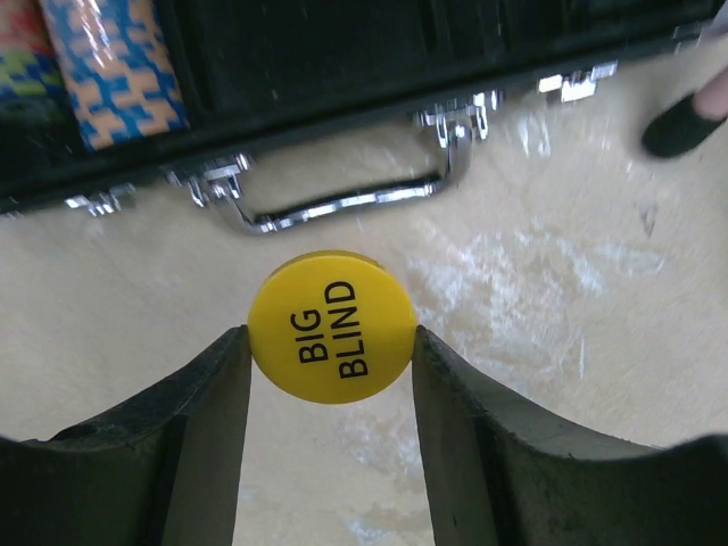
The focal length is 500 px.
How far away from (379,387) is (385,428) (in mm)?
102

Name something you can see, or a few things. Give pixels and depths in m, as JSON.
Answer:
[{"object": "case handle", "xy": [346, 203], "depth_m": 0.212}]

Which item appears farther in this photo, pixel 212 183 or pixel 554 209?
pixel 554 209

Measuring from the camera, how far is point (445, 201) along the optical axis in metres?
0.222

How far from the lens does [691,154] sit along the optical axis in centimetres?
22.1

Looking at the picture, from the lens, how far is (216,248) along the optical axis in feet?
0.736

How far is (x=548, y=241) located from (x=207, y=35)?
0.171m

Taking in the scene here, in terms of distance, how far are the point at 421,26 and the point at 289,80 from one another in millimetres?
57

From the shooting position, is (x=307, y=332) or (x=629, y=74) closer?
(x=307, y=332)

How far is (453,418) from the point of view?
9.3 centimetres

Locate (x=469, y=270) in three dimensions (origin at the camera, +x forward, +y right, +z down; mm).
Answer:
(229, 48, -1)

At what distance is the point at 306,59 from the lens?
20.2 cm

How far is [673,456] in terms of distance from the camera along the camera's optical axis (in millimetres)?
39

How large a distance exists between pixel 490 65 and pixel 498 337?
12.0 cm

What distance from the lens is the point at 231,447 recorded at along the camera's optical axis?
107mm

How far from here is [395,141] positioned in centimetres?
21.6

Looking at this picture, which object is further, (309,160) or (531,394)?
(531,394)

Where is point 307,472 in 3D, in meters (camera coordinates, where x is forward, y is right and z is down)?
(0.247, -0.029, 0.101)
